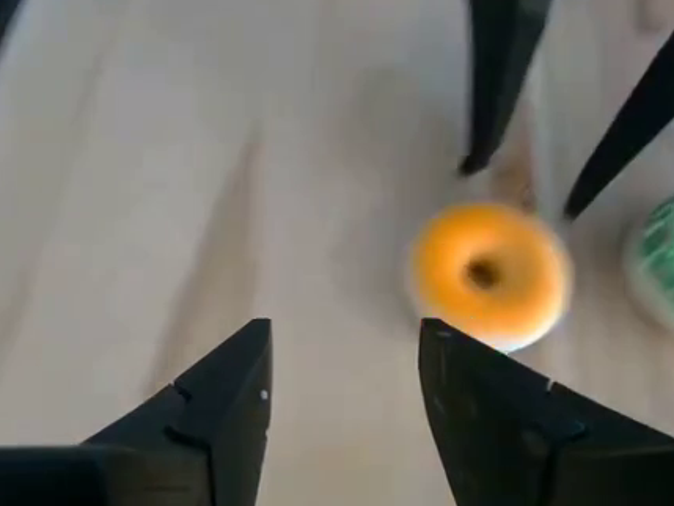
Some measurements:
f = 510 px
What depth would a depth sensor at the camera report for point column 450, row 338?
3.7 inches

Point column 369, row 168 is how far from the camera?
7.6 inches

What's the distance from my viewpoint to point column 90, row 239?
7.1 inches

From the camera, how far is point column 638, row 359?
6.5 inches

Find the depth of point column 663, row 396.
6.3 inches

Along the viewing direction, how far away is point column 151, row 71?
8.4 inches

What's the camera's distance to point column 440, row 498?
5.8 inches

